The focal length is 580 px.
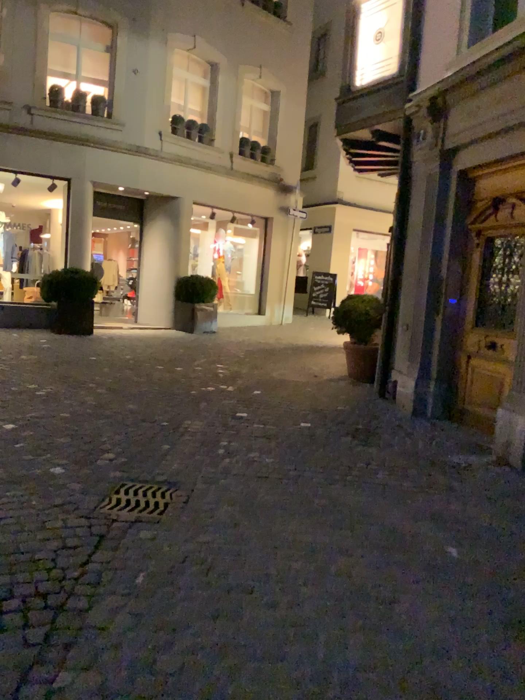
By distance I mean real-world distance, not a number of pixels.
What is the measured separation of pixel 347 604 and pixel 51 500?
1.72 m

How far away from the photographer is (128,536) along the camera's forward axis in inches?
111

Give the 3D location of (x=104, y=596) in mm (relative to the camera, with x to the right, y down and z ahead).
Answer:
(-628, 1011, 2291)

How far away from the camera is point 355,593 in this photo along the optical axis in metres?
2.40

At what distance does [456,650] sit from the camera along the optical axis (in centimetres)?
206

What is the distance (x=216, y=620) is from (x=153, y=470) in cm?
169

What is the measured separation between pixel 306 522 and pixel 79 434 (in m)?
1.99

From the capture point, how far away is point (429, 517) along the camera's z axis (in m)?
3.23

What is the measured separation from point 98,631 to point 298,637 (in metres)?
0.72

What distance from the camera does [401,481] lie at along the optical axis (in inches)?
150

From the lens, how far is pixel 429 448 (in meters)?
4.63

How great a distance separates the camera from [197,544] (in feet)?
9.10

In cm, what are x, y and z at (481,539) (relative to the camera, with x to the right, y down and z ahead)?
(114, 102, 298)

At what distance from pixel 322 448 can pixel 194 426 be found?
3.49ft

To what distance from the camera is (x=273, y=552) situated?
2.72m

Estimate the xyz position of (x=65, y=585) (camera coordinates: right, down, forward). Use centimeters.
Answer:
(-80, 99, 235)

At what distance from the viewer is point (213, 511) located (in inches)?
125
